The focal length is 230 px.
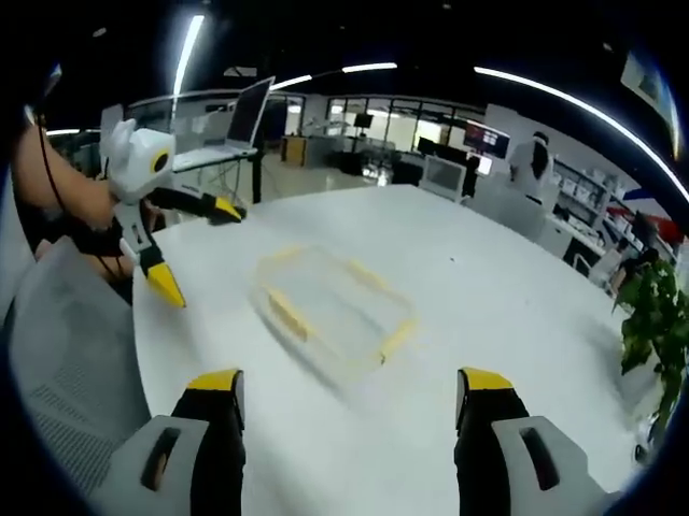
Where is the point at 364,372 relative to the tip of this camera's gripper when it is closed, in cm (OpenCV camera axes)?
(0.7, 6.5, 10.6)

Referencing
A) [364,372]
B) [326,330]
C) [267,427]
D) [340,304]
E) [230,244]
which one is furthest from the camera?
[230,244]

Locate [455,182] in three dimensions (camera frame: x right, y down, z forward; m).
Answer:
(1.062, -0.814, 1.966)

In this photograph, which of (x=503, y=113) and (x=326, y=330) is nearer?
(x=326, y=330)

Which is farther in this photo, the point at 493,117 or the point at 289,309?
the point at 493,117

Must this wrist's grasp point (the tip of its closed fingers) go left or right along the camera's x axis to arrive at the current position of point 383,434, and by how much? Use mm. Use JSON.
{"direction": "right", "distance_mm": 23}

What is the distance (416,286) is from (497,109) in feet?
18.259

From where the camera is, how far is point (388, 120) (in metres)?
4.519

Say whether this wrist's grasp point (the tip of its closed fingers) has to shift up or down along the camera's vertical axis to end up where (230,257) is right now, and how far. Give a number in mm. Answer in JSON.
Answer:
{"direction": "up", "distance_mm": 68}

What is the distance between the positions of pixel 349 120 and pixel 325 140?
3.575 feet

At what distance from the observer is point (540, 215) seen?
0.948m

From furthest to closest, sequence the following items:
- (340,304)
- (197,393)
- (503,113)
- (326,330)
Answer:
1. (503,113)
2. (340,304)
3. (326,330)
4. (197,393)

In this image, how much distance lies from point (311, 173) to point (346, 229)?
4.084 meters

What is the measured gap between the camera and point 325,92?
15.184ft

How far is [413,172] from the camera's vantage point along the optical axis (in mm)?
3919

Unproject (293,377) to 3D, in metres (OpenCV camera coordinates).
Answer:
(-0.058, 0.121, 0.216)

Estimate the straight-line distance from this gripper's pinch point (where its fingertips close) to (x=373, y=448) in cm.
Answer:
12.0

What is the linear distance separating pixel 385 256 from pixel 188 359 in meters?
0.389

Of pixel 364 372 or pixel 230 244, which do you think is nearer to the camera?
pixel 364 372

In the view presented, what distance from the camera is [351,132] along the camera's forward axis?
4.722m

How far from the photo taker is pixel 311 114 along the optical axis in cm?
475.7

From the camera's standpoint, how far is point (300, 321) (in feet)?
0.656

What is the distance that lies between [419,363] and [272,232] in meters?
0.391

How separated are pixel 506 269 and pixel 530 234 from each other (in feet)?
2.834

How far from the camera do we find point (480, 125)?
2.412 m

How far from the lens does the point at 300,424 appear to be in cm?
17.3

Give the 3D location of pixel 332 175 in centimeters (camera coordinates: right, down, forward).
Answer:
(-31.1, -172.7, 418.8)
